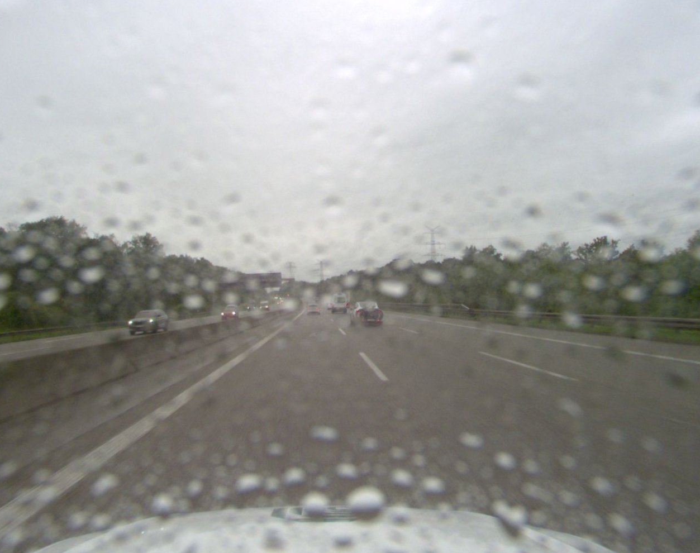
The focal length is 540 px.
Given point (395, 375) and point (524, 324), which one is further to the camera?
point (524, 324)

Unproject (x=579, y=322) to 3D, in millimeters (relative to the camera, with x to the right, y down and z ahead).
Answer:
(12297, 2513, 30536)

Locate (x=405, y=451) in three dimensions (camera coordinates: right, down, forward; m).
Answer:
(0.55, 1.78, 5.58)

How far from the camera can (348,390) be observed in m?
9.39

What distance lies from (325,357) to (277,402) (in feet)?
22.6

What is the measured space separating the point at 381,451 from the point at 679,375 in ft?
25.7

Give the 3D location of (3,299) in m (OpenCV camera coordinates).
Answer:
(-31.04, 1.99, 45.79)

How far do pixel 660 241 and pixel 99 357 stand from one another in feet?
114

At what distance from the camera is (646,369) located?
1177 cm

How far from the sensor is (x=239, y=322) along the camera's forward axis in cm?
3058

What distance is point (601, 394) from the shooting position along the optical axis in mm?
8790

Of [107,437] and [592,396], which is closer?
[107,437]

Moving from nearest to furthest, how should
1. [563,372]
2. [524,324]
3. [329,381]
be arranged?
[329,381]
[563,372]
[524,324]

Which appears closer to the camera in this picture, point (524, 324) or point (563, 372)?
point (563, 372)

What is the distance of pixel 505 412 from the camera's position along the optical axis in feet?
24.5

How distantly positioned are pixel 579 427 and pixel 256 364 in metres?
8.70

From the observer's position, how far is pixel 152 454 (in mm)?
5409

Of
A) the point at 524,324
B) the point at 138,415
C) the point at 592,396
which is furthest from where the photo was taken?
the point at 524,324

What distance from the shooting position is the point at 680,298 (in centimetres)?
2611

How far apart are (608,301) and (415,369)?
23.1 metres

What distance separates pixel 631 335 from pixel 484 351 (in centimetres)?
832

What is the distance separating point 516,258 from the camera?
60821 millimetres

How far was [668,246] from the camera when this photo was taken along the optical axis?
35887mm
